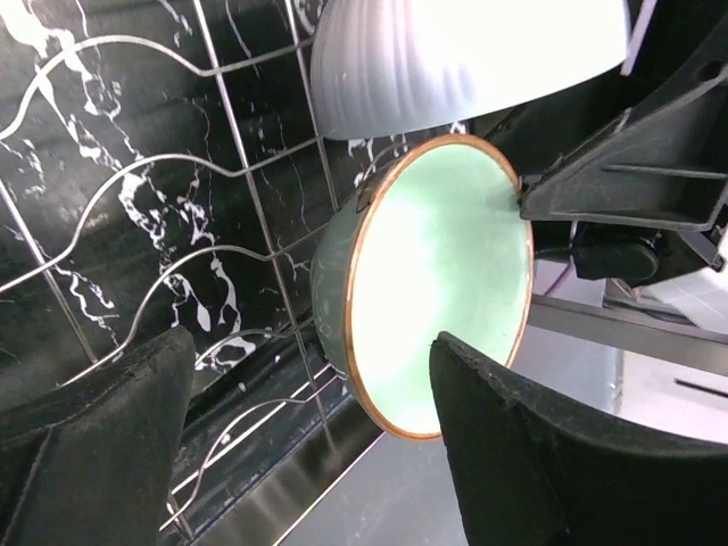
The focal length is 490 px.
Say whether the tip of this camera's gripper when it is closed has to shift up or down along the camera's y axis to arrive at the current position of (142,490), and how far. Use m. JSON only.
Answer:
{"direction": "down", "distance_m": 0.027}

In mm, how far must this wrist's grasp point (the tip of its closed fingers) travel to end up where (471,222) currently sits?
110

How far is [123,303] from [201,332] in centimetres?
4.4

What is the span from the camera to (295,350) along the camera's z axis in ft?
0.955

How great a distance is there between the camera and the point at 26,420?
0.236 feet

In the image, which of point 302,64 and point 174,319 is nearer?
point 174,319

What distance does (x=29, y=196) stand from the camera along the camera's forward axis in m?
0.173

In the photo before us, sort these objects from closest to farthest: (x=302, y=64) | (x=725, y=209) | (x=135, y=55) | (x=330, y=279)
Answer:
(x=330, y=279) → (x=135, y=55) → (x=302, y=64) → (x=725, y=209)

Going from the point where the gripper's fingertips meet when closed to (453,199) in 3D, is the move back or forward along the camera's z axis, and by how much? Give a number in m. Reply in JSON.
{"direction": "forward", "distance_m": 0.070}

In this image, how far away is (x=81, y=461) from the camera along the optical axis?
0.240 feet

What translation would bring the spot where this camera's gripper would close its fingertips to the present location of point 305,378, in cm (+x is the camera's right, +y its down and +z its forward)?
(-2.0, 4.6, 15.3)

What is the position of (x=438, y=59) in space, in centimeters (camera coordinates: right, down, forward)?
(2.2, -6.4, 15.1)

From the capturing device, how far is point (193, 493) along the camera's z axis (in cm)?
25.2

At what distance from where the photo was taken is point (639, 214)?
0.230m

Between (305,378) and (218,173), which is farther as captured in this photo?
(305,378)

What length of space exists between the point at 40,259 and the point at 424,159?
0.152 meters

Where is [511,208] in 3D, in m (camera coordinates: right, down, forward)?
(0.065, -0.028, 0.225)

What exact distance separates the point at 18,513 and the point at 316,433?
270 mm

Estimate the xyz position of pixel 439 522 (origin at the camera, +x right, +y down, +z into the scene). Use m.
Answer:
(0.072, 0.238, 0.472)

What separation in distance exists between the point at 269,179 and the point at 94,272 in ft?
0.323

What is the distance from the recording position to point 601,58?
162 mm

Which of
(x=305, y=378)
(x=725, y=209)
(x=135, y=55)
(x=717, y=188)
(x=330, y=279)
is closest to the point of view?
(x=330, y=279)

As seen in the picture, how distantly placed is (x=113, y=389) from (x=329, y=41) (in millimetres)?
139

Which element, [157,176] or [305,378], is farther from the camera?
[305,378]

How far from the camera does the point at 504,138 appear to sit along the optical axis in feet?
0.827

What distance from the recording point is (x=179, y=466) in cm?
24.3

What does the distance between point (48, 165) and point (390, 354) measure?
158 millimetres
